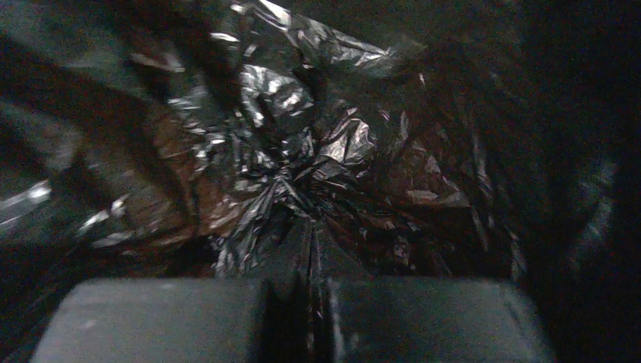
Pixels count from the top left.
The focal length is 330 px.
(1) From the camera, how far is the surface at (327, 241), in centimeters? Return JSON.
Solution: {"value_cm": 11.2}
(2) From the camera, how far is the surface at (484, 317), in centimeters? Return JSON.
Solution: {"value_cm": 3.2}
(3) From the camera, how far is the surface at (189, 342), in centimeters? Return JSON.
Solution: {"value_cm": 3.0}
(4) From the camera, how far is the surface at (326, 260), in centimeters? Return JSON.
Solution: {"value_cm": 9.4}
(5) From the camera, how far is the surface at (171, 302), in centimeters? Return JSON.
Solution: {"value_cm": 3.3}
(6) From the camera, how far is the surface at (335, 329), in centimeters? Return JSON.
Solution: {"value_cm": 3.3}
